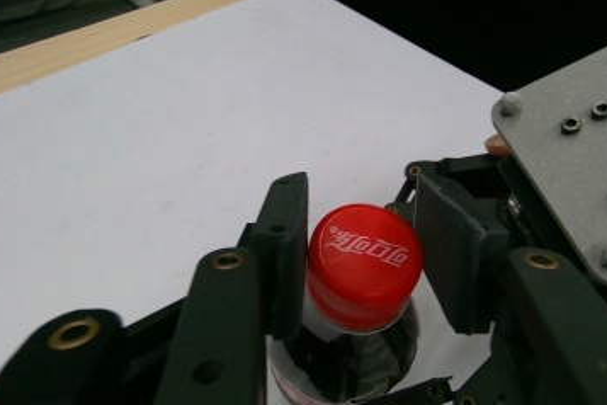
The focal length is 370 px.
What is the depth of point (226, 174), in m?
0.330
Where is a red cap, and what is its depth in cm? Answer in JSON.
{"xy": [347, 278], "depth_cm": 9.0}
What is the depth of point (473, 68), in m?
0.657
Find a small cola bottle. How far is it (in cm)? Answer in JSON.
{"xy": [340, 366], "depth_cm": 13.0}
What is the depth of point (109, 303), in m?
0.256
